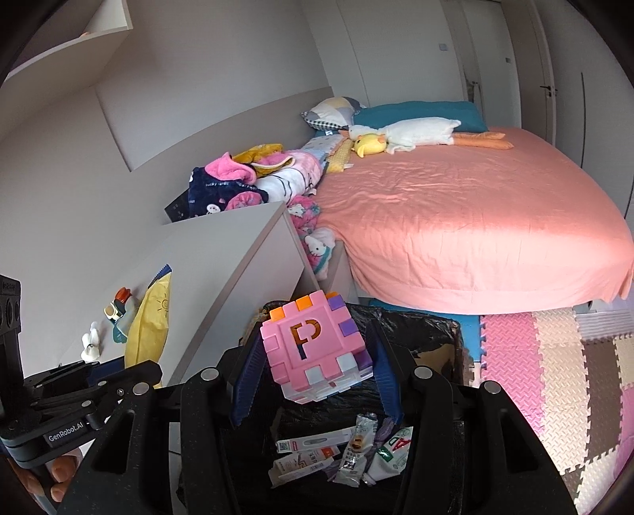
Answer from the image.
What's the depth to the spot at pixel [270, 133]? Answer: 125.2 centimeters
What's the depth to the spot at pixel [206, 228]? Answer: 51.4 centimeters
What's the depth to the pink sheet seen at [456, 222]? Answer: 72.7 centimeters
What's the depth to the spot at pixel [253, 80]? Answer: 105.6 centimeters
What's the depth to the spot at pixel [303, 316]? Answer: 10.3 centimeters
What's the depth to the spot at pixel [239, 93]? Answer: 97.5 centimeters
